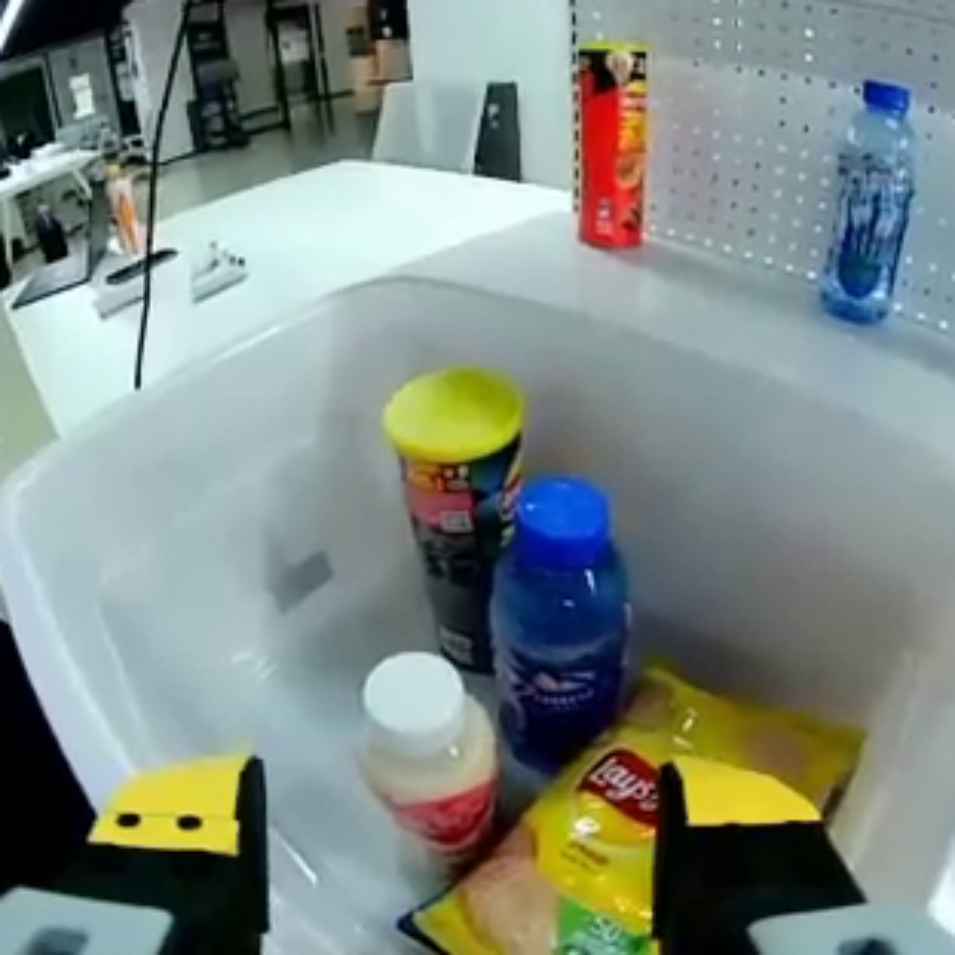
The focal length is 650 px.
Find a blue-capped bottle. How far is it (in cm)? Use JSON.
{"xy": [561, 619], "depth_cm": 27.3}
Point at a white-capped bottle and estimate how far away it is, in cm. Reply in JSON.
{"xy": [433, 763], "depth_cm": 23.2}
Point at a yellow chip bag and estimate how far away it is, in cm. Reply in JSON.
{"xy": [595, 898], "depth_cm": 20.9}
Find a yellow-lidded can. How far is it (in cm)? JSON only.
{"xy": [454, 497], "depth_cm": 32.0}
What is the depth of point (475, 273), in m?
0.58
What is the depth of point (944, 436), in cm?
34.5
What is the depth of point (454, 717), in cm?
22.7
